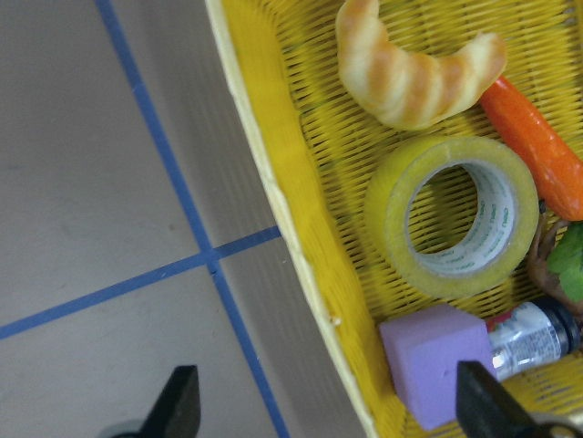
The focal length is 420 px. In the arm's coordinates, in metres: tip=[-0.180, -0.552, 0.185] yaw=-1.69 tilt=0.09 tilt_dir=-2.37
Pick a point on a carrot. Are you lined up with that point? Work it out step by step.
Carrot: at (523, 128)
Where the gripper would land: (299, 278)
Gap right in the image ≈ 0.166 m
Gap up in the image ≈ 0.092 m
Image right, in the arm's axes = (cos(yaw), sin(yaw)) = (cos(-1.69), sin(-1.69)) = (-0.119, -0.993)
Image up, in the arm's axes = (-sin(yaw), cos(yaw)) = (0.993, -0.119)
Move = gap right × image right + gap up × image up = 0.166 × (-0.119, -0.993) + 0.092 × (0.993, -0.119) = (0.072, -0.176) m
New position = tip + move = (-0.180, -0.552) + (0.072, -0.176) = (-0.108, -0.728) m
Length of the move = √(0.072² + (-0.176)²) = 0.190 m
Lined up (within 0.02 m)? 0.190 ≥ 0.02, so no
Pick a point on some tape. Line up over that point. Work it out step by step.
Tape: at (465, 269)
Where the gripper would land: (299, 278)
Gap right in the image ≈ 0.120 m
Gap up in the image ≈ -0.006 m, after correcting for the viewing angle (in raw pixels, the point is above the landing spot)
Image right, in the arm's axes = (cos(yaw), sin(yaw)) = (cos(-1.69), sin(-1.69)) = (-0.119, -0.993)
Image up, in the arm's axes = (-sin(yaw), cos(yaw)) = (0.993, -0.119)
Move = gap right × image right + gap up × image up = 0.120 × (-0.119, -0.993) + (-0.006) × (0.993, -0.119) = (-0.020, -0.118) m
New position = tip + move = (-0.180, -0.552) + (-0.020, -0.118) = (-0.200, -0.670) m
Length of the move = √((-0.020)² + (-0.118)²) = 0.120 m
Lined up already (within 0.02 m)? 0.120 ≥ 0.02, so no
